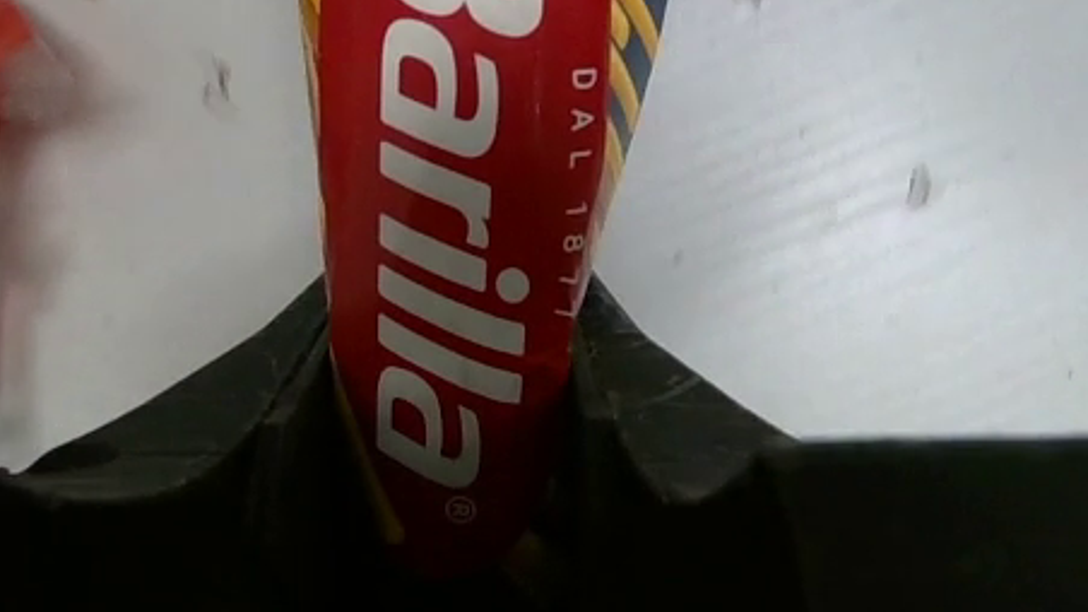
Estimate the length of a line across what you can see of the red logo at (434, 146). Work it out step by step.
True size ≈ 2.8 cm
Edges: (321, 146), (602, 146)
Apparent size = 602 - 321 = 281 px
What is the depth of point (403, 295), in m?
0.093
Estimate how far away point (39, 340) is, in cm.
17.6
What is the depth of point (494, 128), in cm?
8.6
